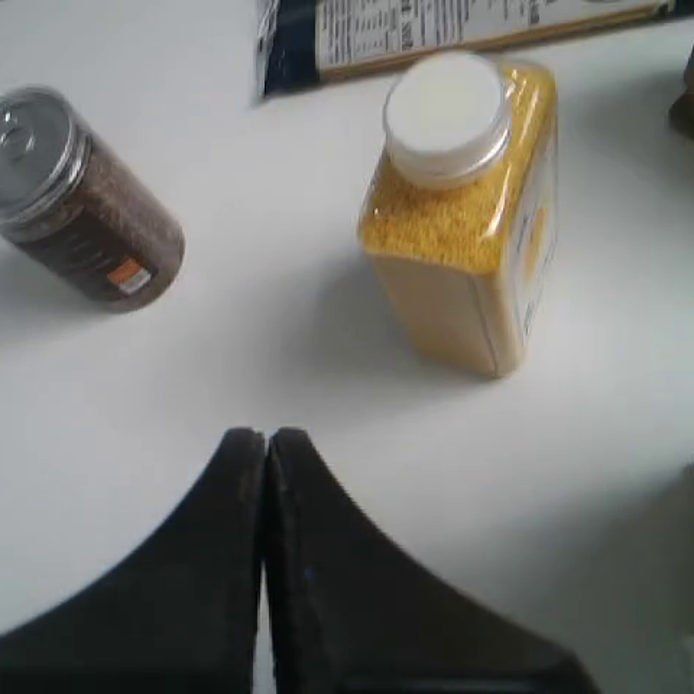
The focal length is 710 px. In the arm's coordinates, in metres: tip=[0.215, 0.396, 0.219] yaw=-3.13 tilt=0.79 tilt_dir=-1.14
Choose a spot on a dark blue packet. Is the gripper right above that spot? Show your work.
Dark blue packet: pixel (446, 29)
Going straight down, the gripper lands at: (446, 560)
Offset right in the picture ~ 0.021 m
Offset up in the picture ~ 0.295 m
Picture right, in the arm's axes = (cos(yaw), sin(yaw)) = (cos(-3.13), sin(-3.13)) = (-1.000, -0.012)
Picture up, in the arm's axes = (-sin(yaw), cos(yaw)) = (0.012, -1.000)
Move = offset right * picture right + offset up * picture up = 0.021 * (-1.000, -0.012) + 0.295 * (0.012, -1.000) = (-0.017, -0.295) m
Target = tip + move = (0.215, 0.396) + (-0.017, -0.295) = (0.198, 0.101) m
Distance to move = sqrt((-0.017)**2 + (-0.295)**2) = 0.295 m
Lined up (within 0.02 m)? 0.295 >= 0.02, so no
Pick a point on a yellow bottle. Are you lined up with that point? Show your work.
Yellow bottle: pixel (467, 217)
Going straight down, the gripper lands at: (446, 560)
Offset right in the picture ~ 0.030 m
Offset up in the picture ~ 0.111 m
Picture right, in the arm's axes = (cos(yaw), sin(yaw)) = (cos(-3.13), sin(-3.13)) = (-1.000, -0.012)
Picture up, in the arm's axes = (-sin(yaw), cos(yaw)) = (0.012, -1.000)
Move = offset right * picture right + offset up * picture up = 0.030 * (-1.000, -0.012) + 0.111 * (0.012, -1.000) = (-0.029, -0.111) m
Target = tip + move = (0.215, 0.396) + (-0.029, -0.111) = (0.186, 0.285) m
Distance to move = sqrt((-0.029)**2 + (-0.111)**2) = 0.115 m
Lined up (within 0.02 m)? 0.115 >= 0.02, so no
